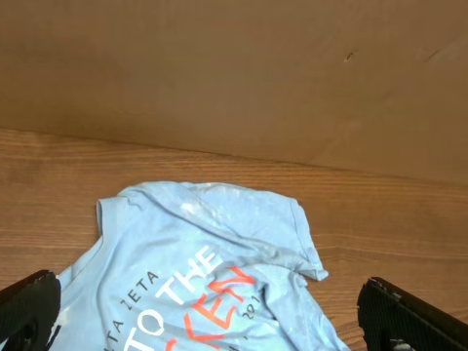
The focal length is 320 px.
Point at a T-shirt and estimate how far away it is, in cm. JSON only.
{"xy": [185, 282], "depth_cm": 40.9}
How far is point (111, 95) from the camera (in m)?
0.383
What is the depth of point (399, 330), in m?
0.077
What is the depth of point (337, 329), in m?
0.448
